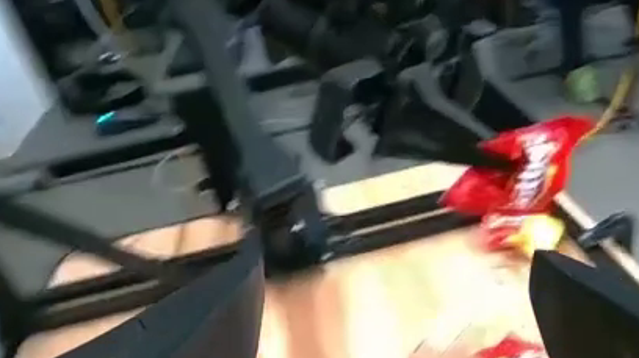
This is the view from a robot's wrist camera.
> What's the distance between the spot at <38, 88> and the spot at <631, 91>? (in mm) A rough figure will do. Leave out the unit.
3462
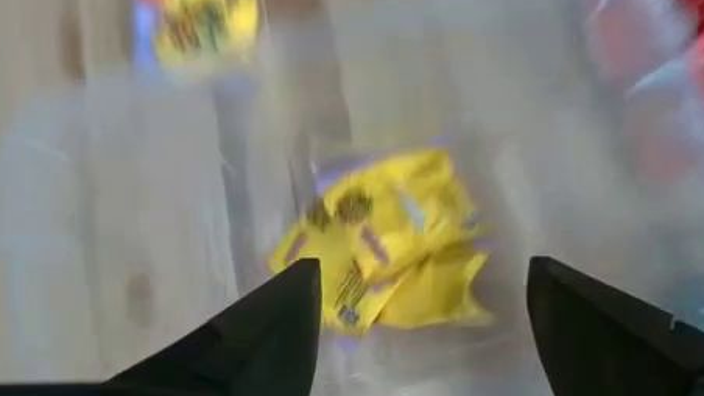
> What's the distance between the spot at <549, 0> and the spot at <690, 38>? (in mm) A rough figure will do. Leave out the unit.
91
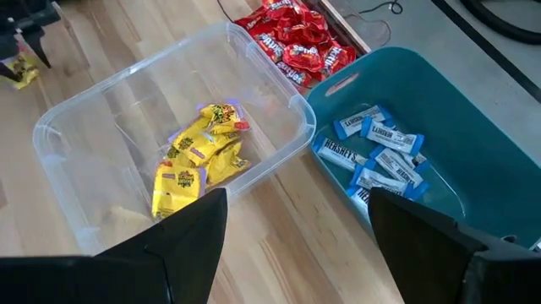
> What's the distance between the spot at <191, 131> and the spot at <59, 229>? (in mm) A rough figure will do. Leave out the unit.
231
